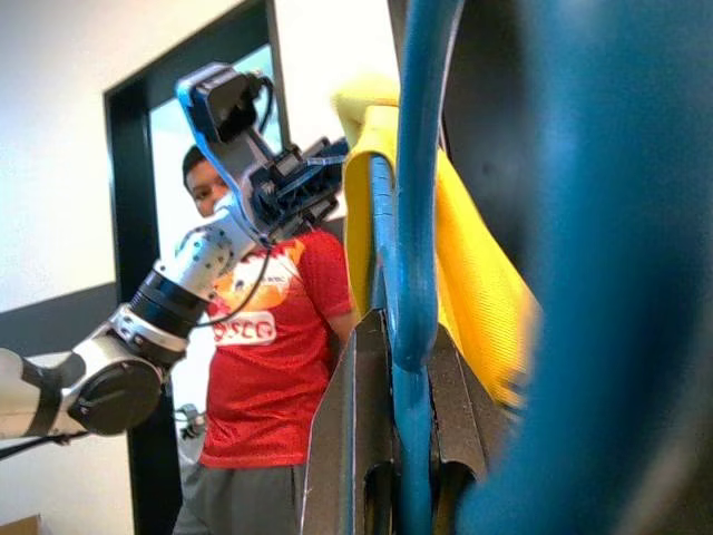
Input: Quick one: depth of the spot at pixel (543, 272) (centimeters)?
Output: It's about 6.1 centimeters away.
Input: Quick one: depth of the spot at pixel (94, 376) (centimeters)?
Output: It's about 35.8 centimeters away.
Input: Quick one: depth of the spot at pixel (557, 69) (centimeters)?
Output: It's about 6.6 centimeters away.
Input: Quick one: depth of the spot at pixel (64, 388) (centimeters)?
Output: It's about 35.3 centimeters away.
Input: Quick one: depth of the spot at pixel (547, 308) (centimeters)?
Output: It's about 6.0 centimeters away.
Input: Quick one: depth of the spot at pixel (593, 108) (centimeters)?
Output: It's about 6.1 centimeters away.
